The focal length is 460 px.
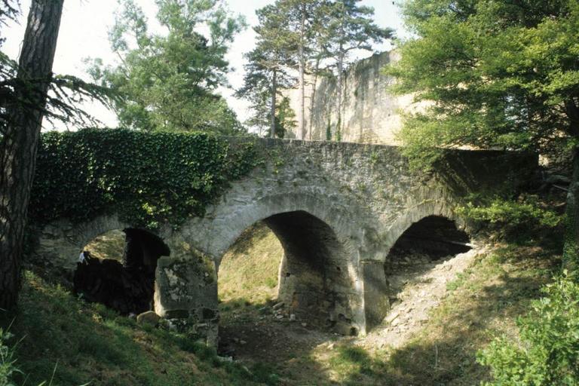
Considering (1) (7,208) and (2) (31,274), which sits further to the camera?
(2) (31,274)

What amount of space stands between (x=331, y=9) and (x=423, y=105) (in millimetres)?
6500

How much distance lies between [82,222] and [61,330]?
3.10m

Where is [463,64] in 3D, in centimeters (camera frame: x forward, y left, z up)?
(989, -373, 276)

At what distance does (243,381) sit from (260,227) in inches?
413

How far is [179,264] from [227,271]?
751 cm

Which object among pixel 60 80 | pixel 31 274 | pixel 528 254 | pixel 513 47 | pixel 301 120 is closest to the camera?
pixel 60 80

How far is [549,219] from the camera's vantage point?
921cm

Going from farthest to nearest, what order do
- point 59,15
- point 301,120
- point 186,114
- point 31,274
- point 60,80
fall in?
point 301,120 > point 186,114 > point 31,274 > point 59,15 > point 60,80

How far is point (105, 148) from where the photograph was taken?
8750 millimetres

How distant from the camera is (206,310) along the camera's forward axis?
8.91 meters

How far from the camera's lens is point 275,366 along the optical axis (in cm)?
937

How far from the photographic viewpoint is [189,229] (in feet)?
30.2

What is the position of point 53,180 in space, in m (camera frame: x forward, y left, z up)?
(8.34, 4.27, 0.22)

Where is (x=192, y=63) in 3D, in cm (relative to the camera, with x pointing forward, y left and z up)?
(1833, 385, 514)

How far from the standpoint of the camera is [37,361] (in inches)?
185

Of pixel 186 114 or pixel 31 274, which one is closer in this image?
pixel 31 274

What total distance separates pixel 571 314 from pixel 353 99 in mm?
18653

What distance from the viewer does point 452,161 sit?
12.2 metres

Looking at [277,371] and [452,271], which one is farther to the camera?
[452,271]

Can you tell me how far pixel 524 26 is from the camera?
991 centimetres

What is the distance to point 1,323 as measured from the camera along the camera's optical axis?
5.08 m

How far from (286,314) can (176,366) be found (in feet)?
21.1
